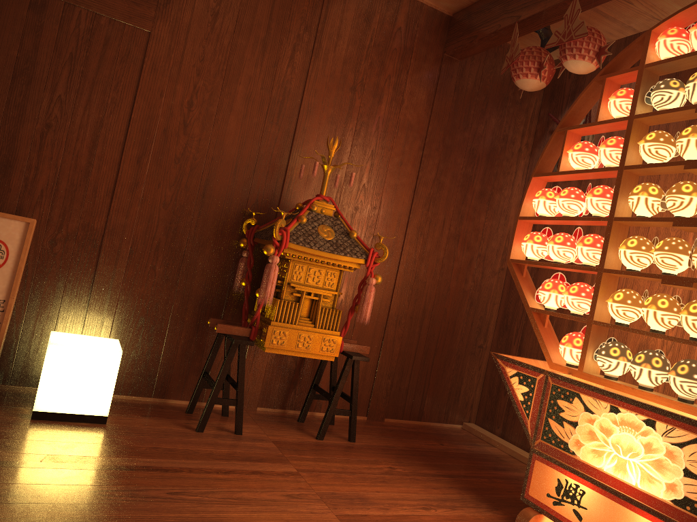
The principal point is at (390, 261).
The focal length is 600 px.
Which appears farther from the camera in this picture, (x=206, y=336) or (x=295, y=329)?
(x=206, y=336)

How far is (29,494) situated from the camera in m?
1.80

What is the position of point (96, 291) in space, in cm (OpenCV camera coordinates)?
(-142, 15, 289)

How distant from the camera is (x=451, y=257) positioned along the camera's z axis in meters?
3.83

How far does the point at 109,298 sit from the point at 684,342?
253cm

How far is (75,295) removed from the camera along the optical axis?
2.86 meters

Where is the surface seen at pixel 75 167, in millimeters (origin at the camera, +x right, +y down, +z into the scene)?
(-1478, -440, 2826)

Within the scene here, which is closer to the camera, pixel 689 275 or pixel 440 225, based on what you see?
pixel 689 275

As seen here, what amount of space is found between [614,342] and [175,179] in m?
2.21

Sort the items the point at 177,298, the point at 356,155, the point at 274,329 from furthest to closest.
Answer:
the point at 356,155
the point at 177,298
the point at 274,329

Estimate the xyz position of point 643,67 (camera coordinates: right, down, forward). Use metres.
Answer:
(1.07, -0.82, 2.54)

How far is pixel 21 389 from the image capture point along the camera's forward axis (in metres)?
2.78

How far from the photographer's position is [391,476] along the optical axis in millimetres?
2667

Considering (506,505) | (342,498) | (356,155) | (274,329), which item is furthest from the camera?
(356,155)

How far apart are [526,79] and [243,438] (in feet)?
6.97

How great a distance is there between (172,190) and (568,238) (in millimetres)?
1948

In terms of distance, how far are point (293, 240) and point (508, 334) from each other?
1749 millimetres

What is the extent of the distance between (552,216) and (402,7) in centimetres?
156

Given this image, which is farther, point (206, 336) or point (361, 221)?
point (361, 221)

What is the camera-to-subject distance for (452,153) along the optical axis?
3.78 meters

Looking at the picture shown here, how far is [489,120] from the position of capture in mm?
3888

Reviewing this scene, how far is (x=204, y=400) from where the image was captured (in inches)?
125

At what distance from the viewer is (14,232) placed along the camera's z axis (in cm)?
267
